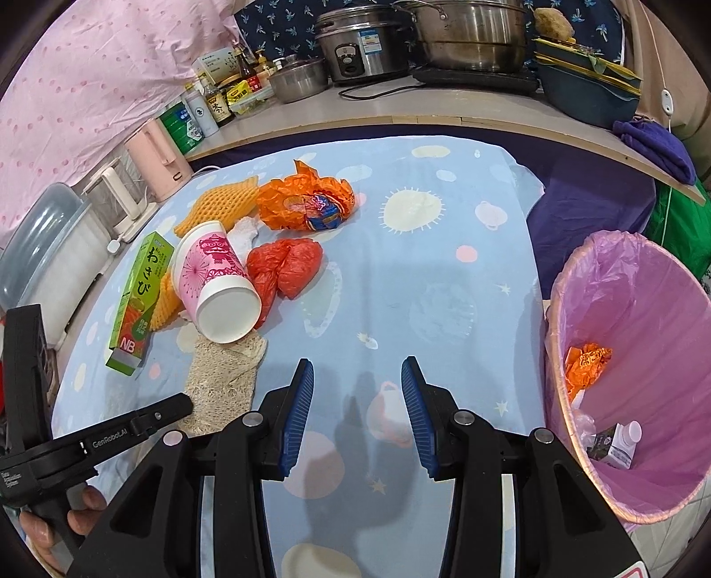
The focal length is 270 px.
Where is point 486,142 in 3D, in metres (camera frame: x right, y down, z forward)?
(0.202, -0.245, 0.347)

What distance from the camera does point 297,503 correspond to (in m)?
0.14

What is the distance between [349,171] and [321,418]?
291 millimetres

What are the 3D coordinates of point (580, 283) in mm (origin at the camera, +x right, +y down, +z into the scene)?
(178, -12, 167)

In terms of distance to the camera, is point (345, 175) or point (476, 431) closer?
point (476, 431)

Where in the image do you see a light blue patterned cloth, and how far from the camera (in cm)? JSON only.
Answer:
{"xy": [422, 248], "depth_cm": 23.2}

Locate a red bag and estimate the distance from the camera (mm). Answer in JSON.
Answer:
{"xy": [286, 264], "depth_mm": 221}

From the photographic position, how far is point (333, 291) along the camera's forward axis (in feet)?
0.74

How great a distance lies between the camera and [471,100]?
14.69 inches

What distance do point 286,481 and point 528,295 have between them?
221 mm

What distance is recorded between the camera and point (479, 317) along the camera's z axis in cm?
18.6

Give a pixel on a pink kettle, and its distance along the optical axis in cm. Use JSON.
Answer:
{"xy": [158, 153], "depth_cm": 52.8}

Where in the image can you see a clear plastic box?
[40,253]

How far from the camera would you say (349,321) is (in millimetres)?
206

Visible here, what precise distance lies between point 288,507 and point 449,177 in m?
0.34

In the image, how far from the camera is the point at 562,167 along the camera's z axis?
0.37 m

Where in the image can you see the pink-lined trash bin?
[630,369]

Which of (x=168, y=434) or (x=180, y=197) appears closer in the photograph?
(x=168, y=434)

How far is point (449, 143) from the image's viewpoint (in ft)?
1.10

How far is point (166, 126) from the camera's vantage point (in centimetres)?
58.7

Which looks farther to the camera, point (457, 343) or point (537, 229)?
point (537, 229)

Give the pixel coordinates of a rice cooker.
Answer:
[360, 42]

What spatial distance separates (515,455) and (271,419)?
0.08 m
